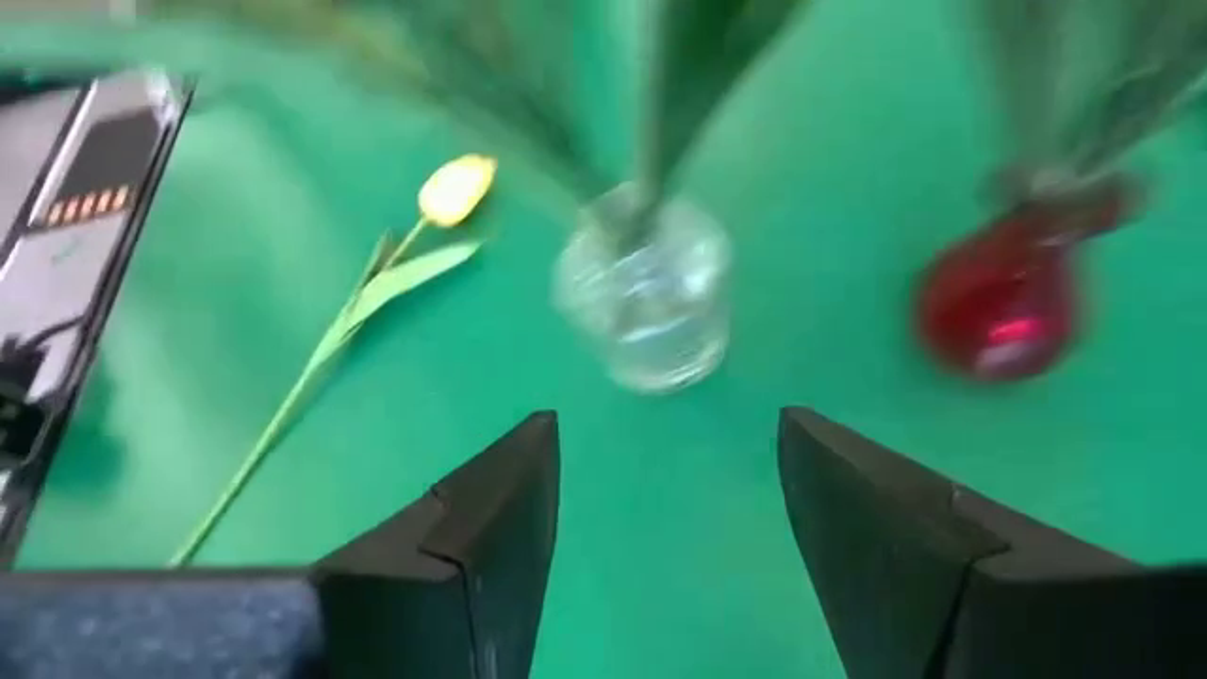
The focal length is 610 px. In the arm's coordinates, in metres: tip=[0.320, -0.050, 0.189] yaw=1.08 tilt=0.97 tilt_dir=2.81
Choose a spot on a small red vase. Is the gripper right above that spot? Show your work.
Small red vase: pixel (1000, 300)
Spot straight below the gripper: (721, 616)
Error right in the image ~ 0.136 m
Error up in the image ~ 0.113 m
Image right, in the arm's axes = (cos(yaw), sin(yaw)) = (cos(1.08), sin(1.08)) = (0.471, 0.882)
Image up, in the arm's axes = (-sin(yaw), cos(yaw)) = (-0.882, 0.471)
Move = error right * image right + error up * image up = 0.136 * (0.471, 0.882) + 0.113 * (-0.882, 0.471) = (-0.036, 0.173) m
New position = tip + move = (0.320, -0.050) + (-0.036, 0.173) = (0.284, 0.123) m
Distance to move = sqrt((-0.036)**2 + 0.173**2) = 0.177 m
Lined up (within 0.02 m)? 0.177 >= 0.02, so no
